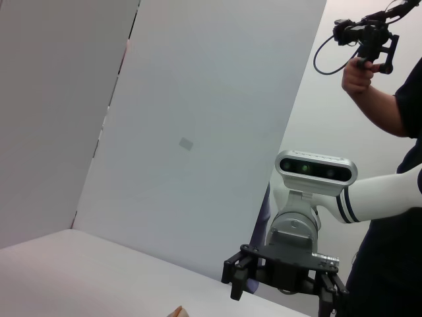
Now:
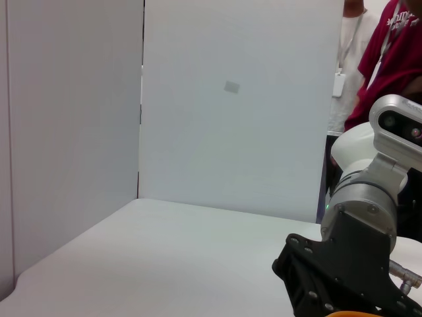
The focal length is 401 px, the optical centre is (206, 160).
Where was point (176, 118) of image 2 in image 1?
[128, 160]
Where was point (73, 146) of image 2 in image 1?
[20, 161]
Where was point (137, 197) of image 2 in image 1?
[71, 227]
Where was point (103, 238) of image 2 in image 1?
[24, 257]
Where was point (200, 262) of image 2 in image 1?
[113, 298]
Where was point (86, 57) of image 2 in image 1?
[57, 85]
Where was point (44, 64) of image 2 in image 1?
[15, 80]
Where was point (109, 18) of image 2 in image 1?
[88, 57]
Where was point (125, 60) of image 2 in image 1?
[93, 97]
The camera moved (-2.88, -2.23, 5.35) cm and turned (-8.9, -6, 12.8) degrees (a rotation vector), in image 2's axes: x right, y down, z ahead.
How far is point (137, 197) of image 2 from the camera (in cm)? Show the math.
Match in image 1: (71, 227)
Lens distortion: small
Without the rotation = (71, 227) rotated by (8.9, 6, -12.8) degrees = (128, 186)
Disparity in y = 186 - 197 = -11 px
Pixels from centre = 186 - 160 = 26 px
Depth = (focal length · move down - pixels from centre · move ahead) / disparity = (401 · (-2.23) - 26 · 5.35) / (-11) = (-894.23 - 139.1) / (-11) = -1033.33 / (-11) = 93.9 cm
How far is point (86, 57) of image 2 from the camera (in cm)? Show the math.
Match in image 1: (57, 85)
Lens distortion: small
Without the rotation = (57, 85) rotated by (8.9, 6, -12.8) degrees = (79, 53)
Disparity in x = 79 - 86 = -7 px, too small to triangulate
Depth by eye ≈ 65.0 cm
